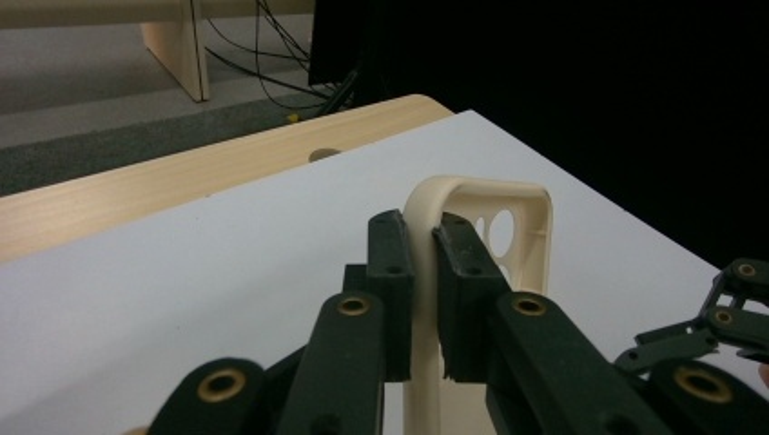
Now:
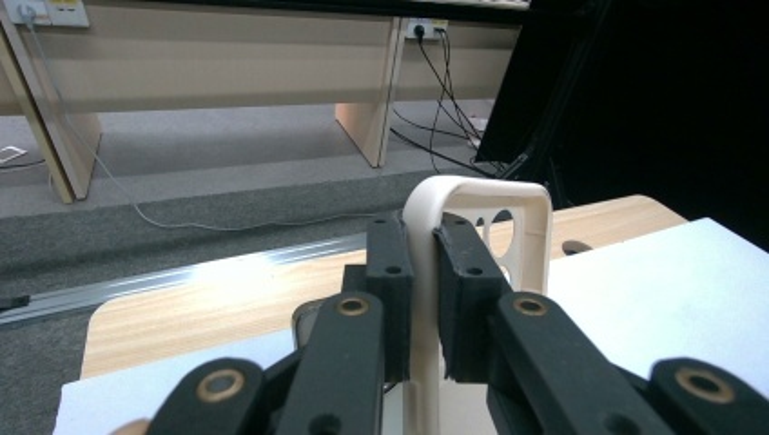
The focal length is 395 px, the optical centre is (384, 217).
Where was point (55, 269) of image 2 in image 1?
out of view
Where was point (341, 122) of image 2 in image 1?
[153, 51]
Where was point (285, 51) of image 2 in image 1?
out of view
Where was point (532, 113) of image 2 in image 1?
[354, 25]
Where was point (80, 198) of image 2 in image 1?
out of view
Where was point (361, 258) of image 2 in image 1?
[13, 204]
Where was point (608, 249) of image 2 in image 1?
[354, 152]
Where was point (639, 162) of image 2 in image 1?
[454, 69]
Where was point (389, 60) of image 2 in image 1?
out of view
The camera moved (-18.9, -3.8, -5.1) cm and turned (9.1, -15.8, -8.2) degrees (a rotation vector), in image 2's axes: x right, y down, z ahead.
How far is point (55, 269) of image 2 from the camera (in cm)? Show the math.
In image 1: out of view, so can't triangulate
Depth by eye ≈ 122.1 cm
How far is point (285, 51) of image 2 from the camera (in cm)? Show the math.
In image 1: out of view, so can't triangulate
Depth by eye ≈ 143.0 cm
